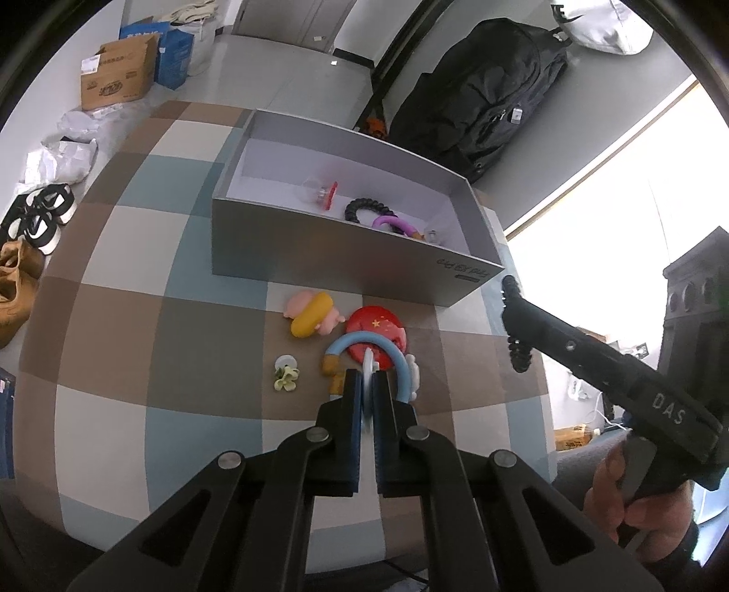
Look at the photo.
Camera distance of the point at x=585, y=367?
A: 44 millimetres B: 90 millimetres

B

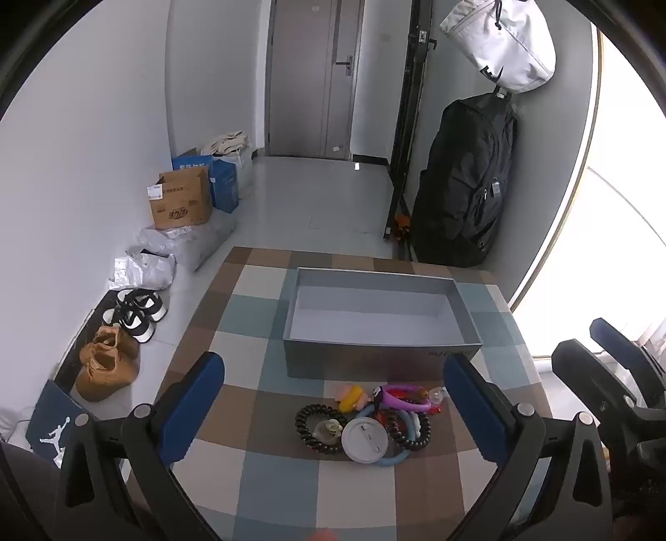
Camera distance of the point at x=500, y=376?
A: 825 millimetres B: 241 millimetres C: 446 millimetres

B

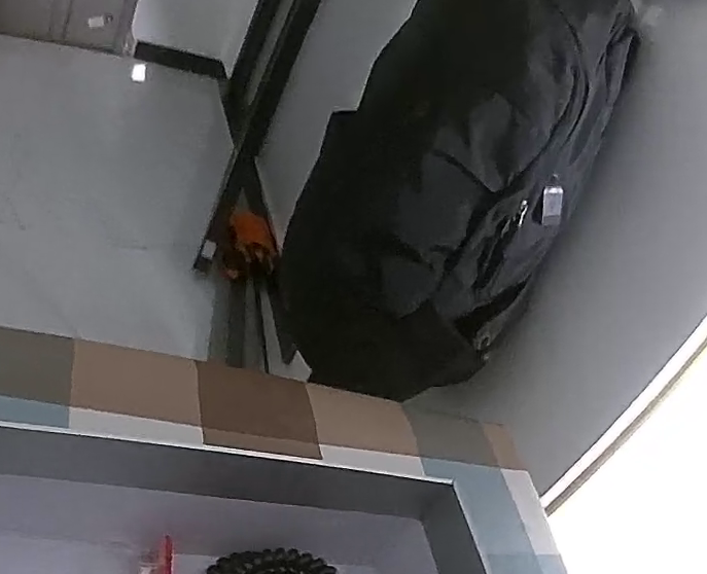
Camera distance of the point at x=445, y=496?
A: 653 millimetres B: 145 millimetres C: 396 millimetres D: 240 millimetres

D

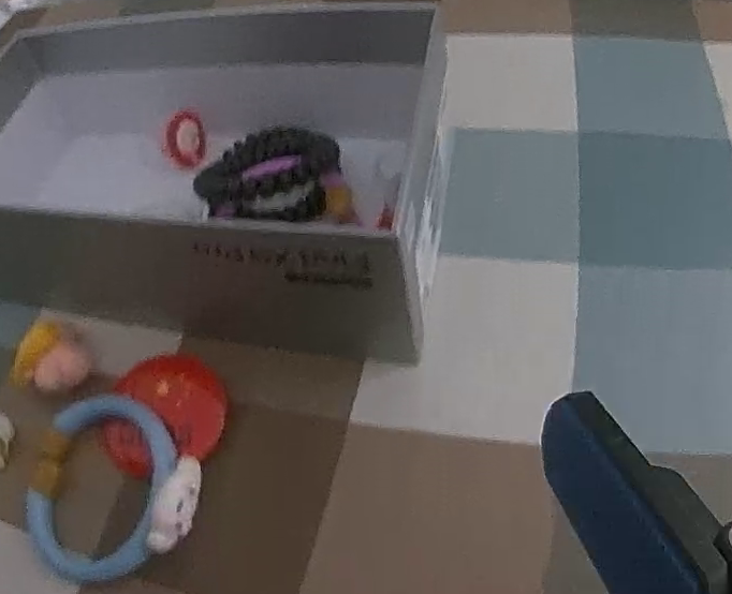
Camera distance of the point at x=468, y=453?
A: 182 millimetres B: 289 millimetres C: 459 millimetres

A

